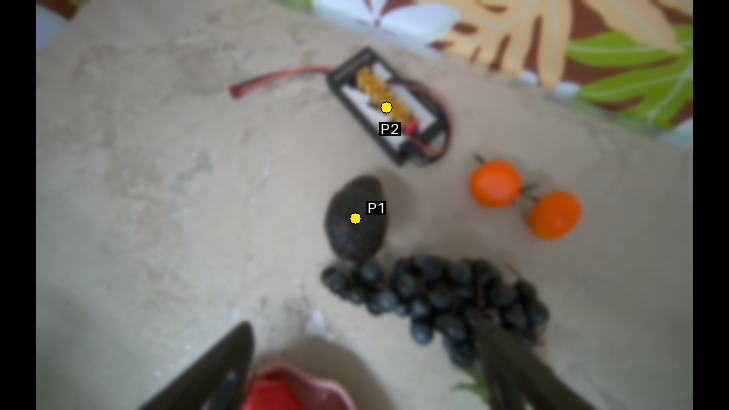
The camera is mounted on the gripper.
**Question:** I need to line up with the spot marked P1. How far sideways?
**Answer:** left by 0.7 centimetres

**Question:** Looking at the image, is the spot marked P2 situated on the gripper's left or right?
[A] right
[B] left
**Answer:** A

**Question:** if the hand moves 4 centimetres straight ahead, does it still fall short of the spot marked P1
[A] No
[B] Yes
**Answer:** B

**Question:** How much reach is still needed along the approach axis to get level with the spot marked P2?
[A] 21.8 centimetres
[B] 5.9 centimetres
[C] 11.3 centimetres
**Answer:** A

